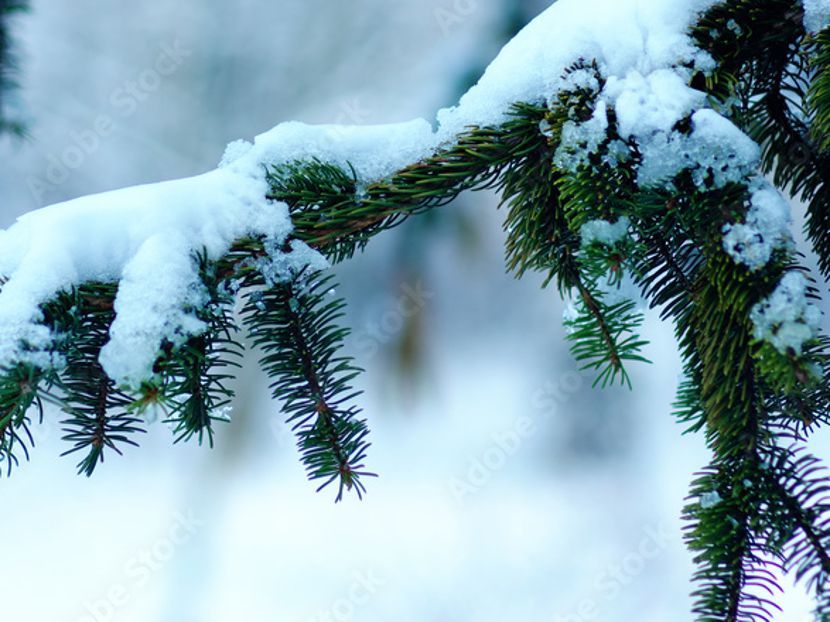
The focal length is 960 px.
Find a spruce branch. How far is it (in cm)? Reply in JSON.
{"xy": [311, 378], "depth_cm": 38.7}
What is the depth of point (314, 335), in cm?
38.9
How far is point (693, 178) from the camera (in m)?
0.35
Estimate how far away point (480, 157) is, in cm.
37.7
